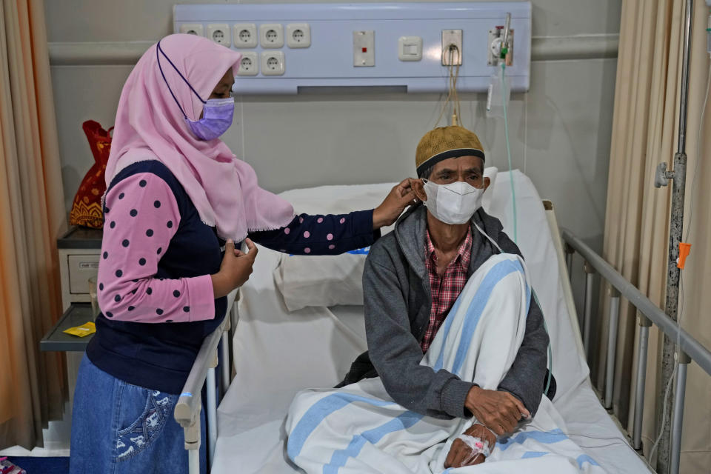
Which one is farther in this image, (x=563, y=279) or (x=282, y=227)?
(x=563, y=279)

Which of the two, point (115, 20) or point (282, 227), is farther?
point (115, 20)

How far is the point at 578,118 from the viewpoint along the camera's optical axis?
289cm

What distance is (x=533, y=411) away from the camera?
72.5 inches

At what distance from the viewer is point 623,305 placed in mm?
2633

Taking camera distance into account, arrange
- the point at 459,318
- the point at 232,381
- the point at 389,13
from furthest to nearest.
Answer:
the point at 389,13 > the point at 232,381 > the point at 459,318

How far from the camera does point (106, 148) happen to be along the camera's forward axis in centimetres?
256

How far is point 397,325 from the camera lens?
1.92m

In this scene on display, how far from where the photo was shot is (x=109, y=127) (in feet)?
9.52

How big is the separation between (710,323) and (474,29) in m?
1.31

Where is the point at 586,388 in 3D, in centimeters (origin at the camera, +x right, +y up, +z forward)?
(71, -47, 229)

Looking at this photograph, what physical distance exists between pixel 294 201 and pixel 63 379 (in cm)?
115

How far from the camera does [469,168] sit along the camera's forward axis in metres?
1.98

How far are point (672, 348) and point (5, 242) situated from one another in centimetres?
211

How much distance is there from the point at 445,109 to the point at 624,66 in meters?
0.66

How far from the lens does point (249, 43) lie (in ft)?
8.95

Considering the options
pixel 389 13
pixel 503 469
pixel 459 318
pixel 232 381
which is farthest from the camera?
pixel 389 13

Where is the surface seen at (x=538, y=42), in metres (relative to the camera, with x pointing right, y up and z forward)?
(0.69, 0.74, 2.81)

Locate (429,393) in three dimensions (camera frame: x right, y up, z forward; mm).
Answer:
(182, -382, 1808)

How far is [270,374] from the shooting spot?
2.35 meters

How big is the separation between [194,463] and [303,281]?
95 cm

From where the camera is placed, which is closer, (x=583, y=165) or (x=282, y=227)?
(x=282, y=227)

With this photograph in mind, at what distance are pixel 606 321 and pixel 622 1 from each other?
46.8 inches
